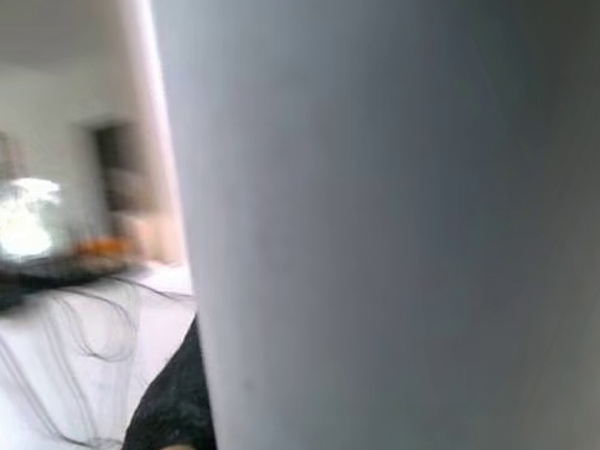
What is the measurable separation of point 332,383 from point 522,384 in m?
0.020

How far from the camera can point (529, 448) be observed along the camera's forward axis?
56 millimetres

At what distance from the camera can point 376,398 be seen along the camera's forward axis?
5.4 cm

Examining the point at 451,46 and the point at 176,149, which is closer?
the point at 451,46

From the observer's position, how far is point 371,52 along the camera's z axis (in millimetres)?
42

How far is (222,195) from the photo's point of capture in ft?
0.177

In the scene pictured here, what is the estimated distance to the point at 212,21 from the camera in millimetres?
48

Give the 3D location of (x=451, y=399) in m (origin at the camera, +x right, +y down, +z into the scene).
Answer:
(0.016, 0.019, 0.053)

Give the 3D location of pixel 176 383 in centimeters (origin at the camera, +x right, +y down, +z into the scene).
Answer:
(-1.7, 2.3, 7.1)

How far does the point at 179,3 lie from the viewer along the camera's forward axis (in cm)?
5.1

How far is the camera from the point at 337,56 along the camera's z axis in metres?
0.042

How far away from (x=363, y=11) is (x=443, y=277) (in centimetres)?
2.5

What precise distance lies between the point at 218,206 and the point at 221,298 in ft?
0.038

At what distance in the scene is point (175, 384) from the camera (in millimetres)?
71

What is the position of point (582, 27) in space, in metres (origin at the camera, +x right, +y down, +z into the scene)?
(0.023, -0.016, 0.040)

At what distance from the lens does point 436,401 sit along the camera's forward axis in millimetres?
53
